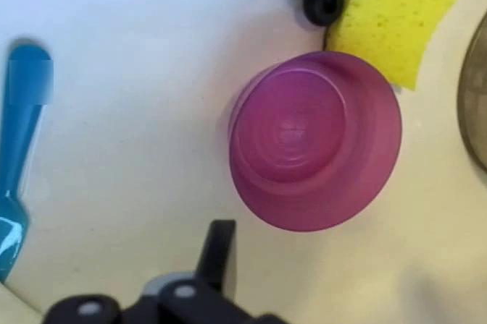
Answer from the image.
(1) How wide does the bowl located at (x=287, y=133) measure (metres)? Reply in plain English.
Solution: The width across the bowl located at (x=287, y=133) works out to 0.113m.
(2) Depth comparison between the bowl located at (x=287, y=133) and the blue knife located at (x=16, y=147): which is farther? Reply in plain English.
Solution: Of the bowl located at (x=287, y=133) and the blue knife located at (x=16, y=147), the one farther from the camera is the bowl.
